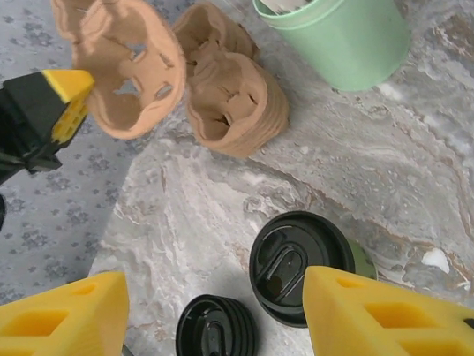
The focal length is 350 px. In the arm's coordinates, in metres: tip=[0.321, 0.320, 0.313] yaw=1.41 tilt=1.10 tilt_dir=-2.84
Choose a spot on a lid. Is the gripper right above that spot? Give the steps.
Lid: pixel (299, 239)
Where the gripper would land: (445, 315)
Gap right in the image ~ -0.061 m
Gap up in the image ~ 0.053 m
Image right, in the arm's axes = (cos(yaw), sin(yaw)) = (cos(1.41), sin(1.41)) = (0.160, 0.987)
Image up, in the arm's axes = (-sin(yaw), cos(yaw)) = (-0.987, 0.160)
Move = gap right * image right + gap up * image up = -0.061 * (0.160, 0.987) + 0.053 * (-0.987, 0.160) = (-0.062, -0.052) m
Target = tip + move = (0.321, 0.320) + (-0.062, -0.052) = (0.259, 0.268) m
Length of the move = sqrt((-0.062)**2 + (-0.052)**2) = 0.081 m
Lined up (within 0.02 m)? 0.081 >= 0.02, so no
